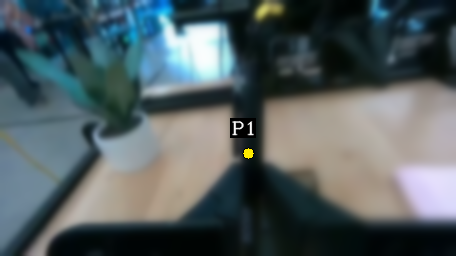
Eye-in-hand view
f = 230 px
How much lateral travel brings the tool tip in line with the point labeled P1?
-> Left 0.2 centimeters.
